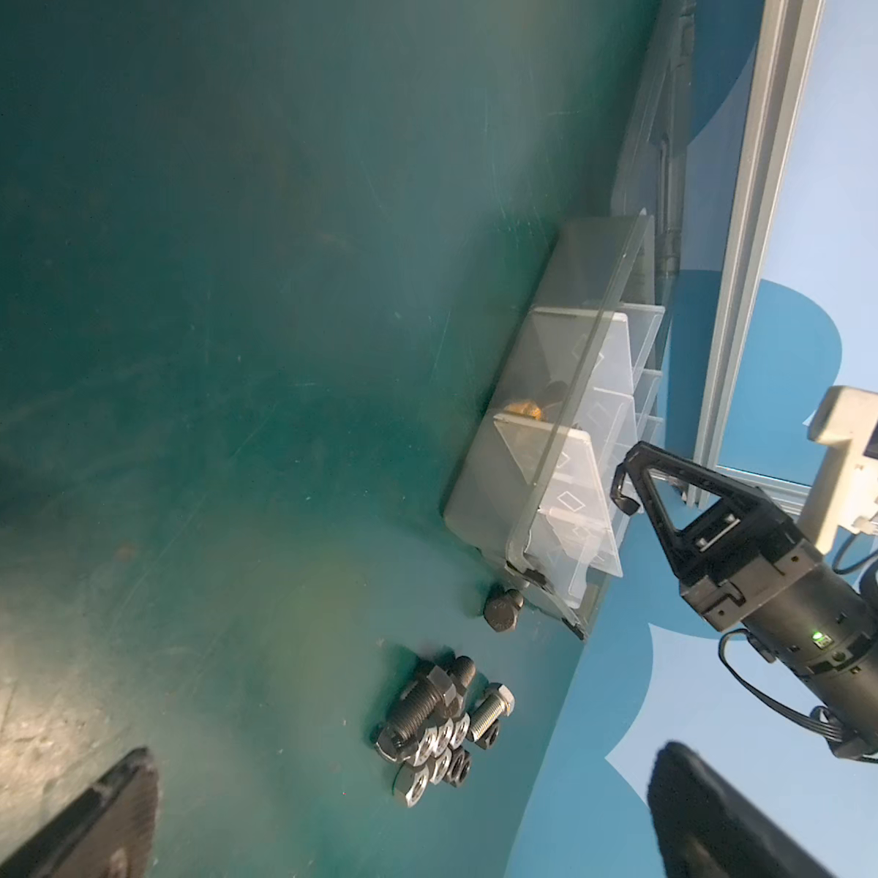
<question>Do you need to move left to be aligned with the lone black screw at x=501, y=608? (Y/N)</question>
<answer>N</answer>
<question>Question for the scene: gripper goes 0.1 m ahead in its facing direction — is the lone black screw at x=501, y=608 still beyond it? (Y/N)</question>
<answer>Y</answer>
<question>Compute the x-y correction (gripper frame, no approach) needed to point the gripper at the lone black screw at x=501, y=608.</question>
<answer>right: 0.067 m; down: 0.161 m</answer>
